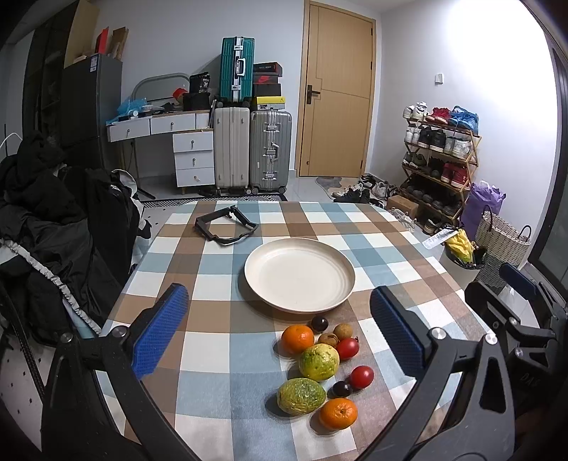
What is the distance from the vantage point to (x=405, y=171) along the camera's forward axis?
67.71 inches

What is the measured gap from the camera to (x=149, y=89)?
1613 millimetres

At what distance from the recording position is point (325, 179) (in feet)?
8.11

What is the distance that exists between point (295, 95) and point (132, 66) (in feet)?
5.97

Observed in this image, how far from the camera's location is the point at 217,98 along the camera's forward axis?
156.3 cm

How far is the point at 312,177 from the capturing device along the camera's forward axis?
2519 mm

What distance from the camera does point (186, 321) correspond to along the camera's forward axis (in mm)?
284

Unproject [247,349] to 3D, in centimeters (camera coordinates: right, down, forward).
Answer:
(-4.1, 17.1, 25.6)

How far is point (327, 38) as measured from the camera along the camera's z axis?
1.73 m

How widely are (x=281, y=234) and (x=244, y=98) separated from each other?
5.013 feet

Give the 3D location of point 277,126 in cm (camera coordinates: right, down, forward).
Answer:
(-0.1, -78.7, 167.6)

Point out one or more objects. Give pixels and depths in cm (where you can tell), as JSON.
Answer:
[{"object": "chair", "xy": [53, 227]}, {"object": "empty cream plate", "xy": [299, 275], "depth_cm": 39.3}]

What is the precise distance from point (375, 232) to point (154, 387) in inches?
23.05

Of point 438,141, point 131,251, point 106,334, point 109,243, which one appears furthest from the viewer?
point 438,141

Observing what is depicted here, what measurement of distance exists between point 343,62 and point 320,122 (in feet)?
2.64

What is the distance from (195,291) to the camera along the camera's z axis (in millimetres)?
341

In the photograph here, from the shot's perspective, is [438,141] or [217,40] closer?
[438,141]

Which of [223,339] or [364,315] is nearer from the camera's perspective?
[223,339]
